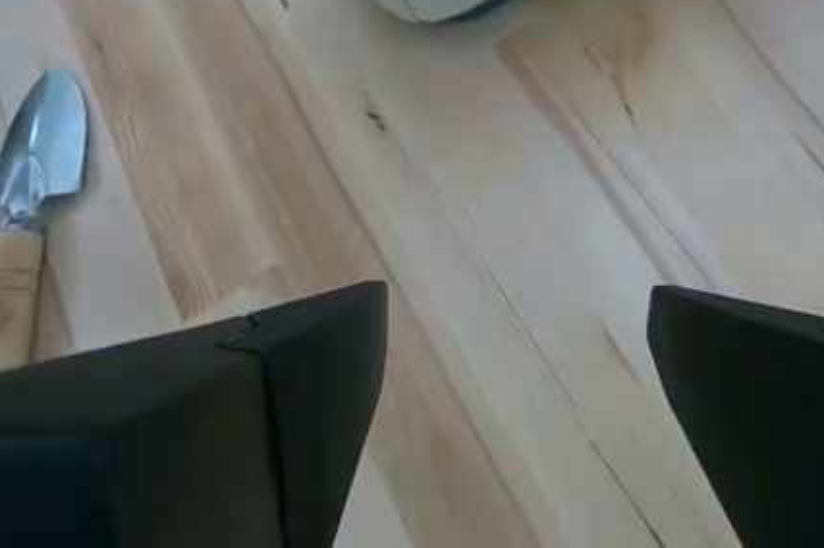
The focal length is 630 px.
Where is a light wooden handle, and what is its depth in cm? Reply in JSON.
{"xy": [12, 280], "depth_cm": 24.6}
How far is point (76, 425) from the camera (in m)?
0.038
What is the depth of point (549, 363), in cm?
20.2
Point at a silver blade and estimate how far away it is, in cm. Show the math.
Location: (39, 172)
Edges: (27, 217), (68, 72)
Size in the image = √((68 − 27)² + (217 − 72)²) = 151 px
True size ≈ 6.8 cm
Depth = focal length × true size ÷ size in the image = 630 × 6.8 ÷ 151 = 28.4 cm
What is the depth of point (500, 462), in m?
0.196
